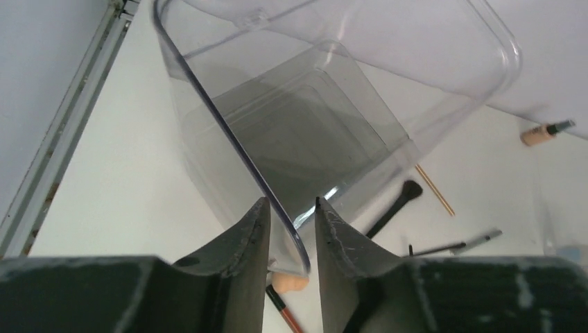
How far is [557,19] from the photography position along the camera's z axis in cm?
46.0

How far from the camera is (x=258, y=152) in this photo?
0.346 metres

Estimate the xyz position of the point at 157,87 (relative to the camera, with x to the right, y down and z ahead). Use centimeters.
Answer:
(-22.4, -12.9, 48.0)

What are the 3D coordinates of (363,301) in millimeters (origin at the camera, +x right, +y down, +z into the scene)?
(12, 23, 51)

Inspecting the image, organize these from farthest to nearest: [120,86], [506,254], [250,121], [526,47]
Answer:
[506,254] → [526,47] → [120,86] → [250,121]

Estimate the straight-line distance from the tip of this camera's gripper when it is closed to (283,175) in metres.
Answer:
0.197

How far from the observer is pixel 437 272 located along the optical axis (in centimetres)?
3.2

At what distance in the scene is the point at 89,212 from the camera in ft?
1.331

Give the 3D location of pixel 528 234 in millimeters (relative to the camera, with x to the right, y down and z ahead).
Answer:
(478, 137, 607)

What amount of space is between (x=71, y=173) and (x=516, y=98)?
2.761ft

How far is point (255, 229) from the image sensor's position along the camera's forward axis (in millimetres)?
99

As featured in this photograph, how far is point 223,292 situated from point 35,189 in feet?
1.743

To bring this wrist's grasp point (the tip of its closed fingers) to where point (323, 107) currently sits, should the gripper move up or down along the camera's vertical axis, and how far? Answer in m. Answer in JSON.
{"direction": "up", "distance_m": 0.096}

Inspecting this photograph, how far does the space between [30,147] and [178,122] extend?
213 mm

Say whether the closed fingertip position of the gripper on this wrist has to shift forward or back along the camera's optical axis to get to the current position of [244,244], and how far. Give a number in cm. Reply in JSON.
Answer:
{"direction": "back", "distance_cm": 6.3}

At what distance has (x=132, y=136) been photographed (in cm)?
44.9

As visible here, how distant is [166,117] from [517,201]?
70.7 centimetres

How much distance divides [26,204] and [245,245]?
0.504 metres

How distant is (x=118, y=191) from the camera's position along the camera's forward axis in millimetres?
423

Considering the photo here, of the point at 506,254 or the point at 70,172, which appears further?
the point at 506,254

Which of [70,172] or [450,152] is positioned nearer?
[70,172]

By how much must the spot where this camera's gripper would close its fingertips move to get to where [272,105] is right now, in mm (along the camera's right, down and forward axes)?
(-26, -94, 218)

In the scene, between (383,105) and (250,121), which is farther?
(383,105)

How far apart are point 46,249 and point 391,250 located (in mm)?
507

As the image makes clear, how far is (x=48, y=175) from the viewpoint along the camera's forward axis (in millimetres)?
435

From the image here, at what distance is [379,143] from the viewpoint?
394 millimetres

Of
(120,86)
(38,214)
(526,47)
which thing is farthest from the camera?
(526,47)
